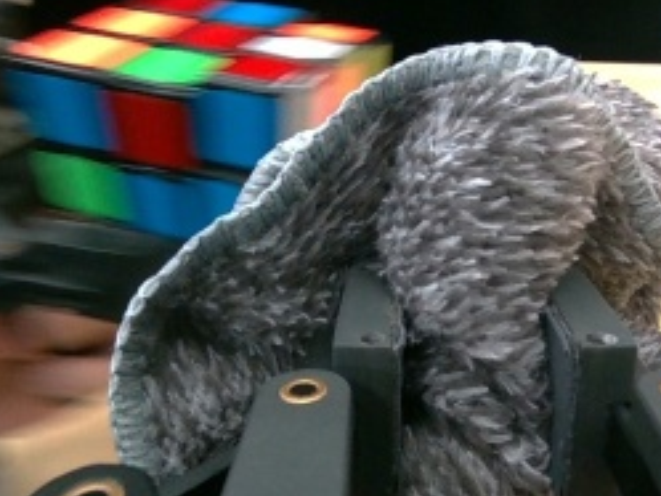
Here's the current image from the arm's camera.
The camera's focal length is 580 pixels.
> Is pixel (481,139) out past 20 centimeters from the camera? Write 1 for yes and 0 for no.
0
> What is the true 3D distance from pixel (195,407) to pixel (9,290)?
roughly 7.8 centimeters
> Range to pixel (614,70)?
roughly 52.5 centimeters
> Which one is more in the foreground, pixel (264,255) or pixel (126,35)?
pixel (264,255)
> Give me the difference in range between pixel (9,290) and pixel (404,327), the first being farther.
roughly 6.6 centimeters
